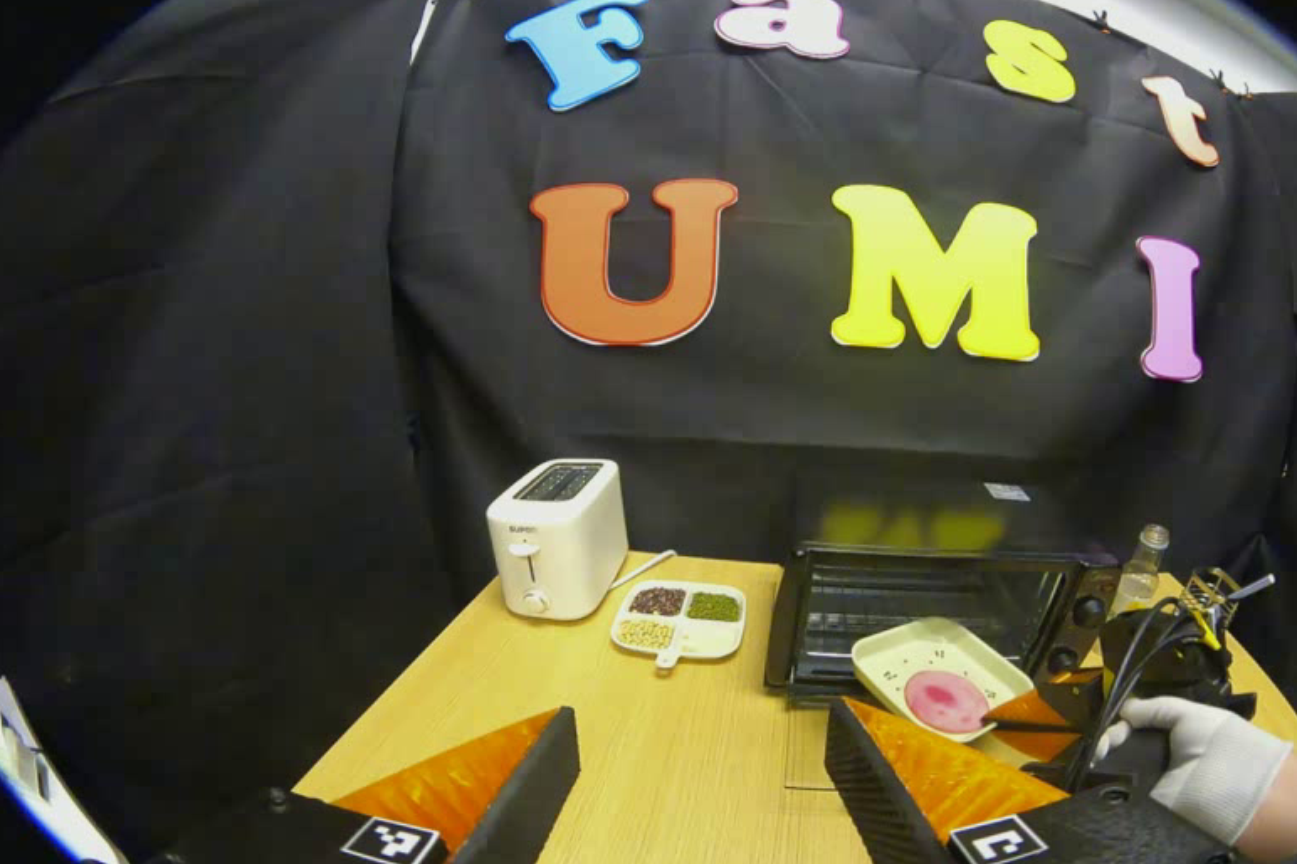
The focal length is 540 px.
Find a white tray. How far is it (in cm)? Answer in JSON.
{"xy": [704, 639], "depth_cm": 55.6}
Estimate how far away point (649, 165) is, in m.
0.644
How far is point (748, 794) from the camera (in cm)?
37.3
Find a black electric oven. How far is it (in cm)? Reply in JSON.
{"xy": [965, 550], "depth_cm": 41.2}
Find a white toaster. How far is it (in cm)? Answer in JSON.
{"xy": [555, 521], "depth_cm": 54.6}
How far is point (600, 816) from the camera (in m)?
0.344
